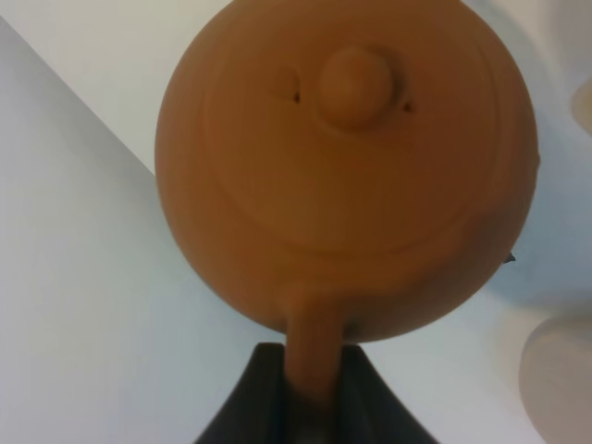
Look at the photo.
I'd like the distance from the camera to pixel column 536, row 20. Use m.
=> Around 0.186 m.
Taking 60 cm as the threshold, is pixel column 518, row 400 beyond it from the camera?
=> Nope.
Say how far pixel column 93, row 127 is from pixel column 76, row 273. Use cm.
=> Around 13.4 cm.
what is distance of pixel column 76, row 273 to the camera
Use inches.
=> Around 18.1 in.
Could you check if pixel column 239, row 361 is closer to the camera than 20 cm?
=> Nope.
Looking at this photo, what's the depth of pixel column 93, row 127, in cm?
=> Around 50.4 cm.
